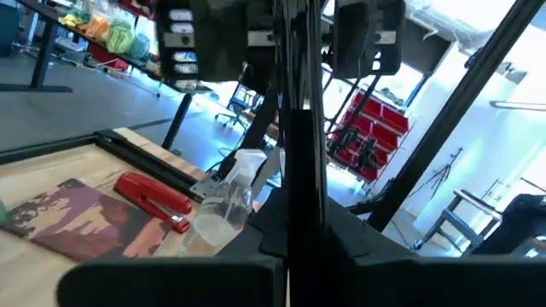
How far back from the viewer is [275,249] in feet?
0.20

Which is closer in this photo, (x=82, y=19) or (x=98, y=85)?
(x=82, y=19)

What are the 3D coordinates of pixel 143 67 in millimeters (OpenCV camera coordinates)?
(-1107, -742, 2309)

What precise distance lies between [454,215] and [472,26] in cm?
261.8

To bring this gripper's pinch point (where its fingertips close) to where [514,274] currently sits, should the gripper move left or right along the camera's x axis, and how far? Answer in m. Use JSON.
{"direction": "right", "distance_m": 0.021}

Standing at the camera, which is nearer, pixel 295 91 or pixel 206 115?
pixel 295 91

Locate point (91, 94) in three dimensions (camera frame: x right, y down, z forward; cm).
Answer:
(-232.0, -78.1, 345.8)

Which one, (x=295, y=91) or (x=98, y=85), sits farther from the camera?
(x=98, y=85)

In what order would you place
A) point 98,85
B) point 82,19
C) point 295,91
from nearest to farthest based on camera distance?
1. point 295,91
2. point 82,19
3. point 98,85

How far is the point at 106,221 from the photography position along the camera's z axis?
1.655 feet

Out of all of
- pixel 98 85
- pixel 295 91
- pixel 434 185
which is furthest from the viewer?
pixel 434 185

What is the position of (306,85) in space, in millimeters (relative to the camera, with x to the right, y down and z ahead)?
(9, -20, 77)

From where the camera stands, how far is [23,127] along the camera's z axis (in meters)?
2.20

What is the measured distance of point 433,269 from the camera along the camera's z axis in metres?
0.04

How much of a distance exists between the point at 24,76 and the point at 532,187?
6169mm

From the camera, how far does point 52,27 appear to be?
9.482 ft

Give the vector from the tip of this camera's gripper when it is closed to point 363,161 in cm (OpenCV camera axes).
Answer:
(108.1, 5.1, 332.7)

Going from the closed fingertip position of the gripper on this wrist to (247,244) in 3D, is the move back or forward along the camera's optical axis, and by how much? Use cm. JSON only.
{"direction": "back", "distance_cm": 4.6}

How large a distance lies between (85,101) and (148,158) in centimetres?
308.0

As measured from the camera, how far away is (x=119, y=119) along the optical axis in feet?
10.42

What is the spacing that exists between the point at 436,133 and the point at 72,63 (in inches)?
200.27

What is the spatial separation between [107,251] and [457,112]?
0.70 meters

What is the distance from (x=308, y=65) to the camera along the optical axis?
0.250ft

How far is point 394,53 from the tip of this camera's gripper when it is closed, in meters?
0.16

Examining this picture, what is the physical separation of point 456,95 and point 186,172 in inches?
28.45

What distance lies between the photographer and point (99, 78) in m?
4.12

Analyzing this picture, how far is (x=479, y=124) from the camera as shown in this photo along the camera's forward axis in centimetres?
417.3
